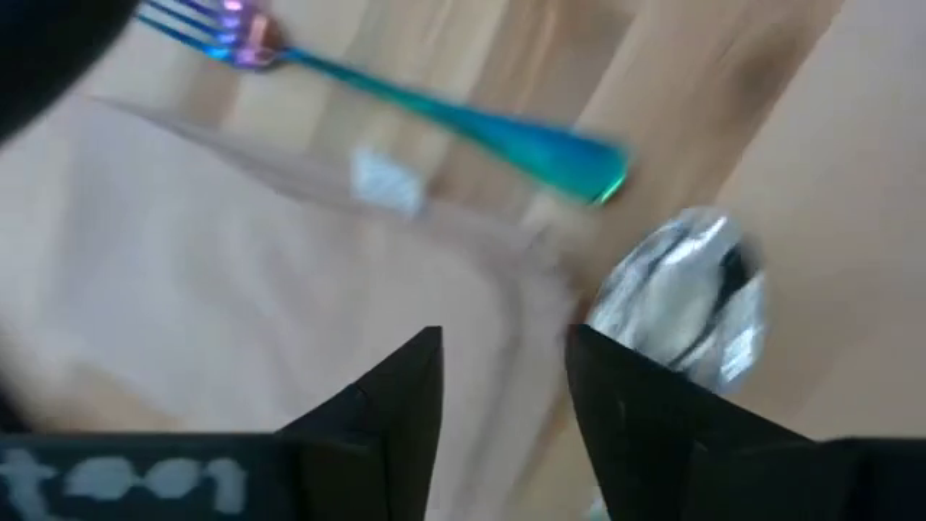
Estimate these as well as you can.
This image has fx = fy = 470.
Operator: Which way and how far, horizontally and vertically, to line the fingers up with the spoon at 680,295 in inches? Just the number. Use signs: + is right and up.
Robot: 1.8, 0.3
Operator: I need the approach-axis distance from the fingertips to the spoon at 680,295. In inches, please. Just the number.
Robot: 0.6
